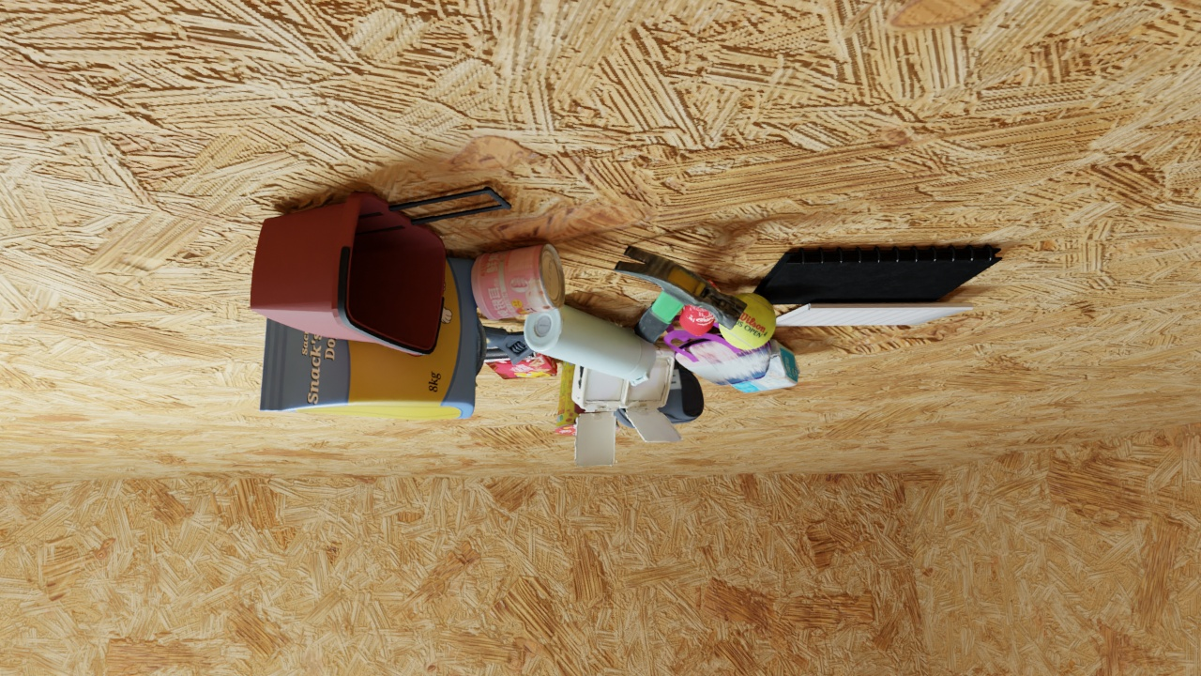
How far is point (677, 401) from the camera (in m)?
1.305
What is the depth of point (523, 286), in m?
0.822
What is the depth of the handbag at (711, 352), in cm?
116.9
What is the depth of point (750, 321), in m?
0.959
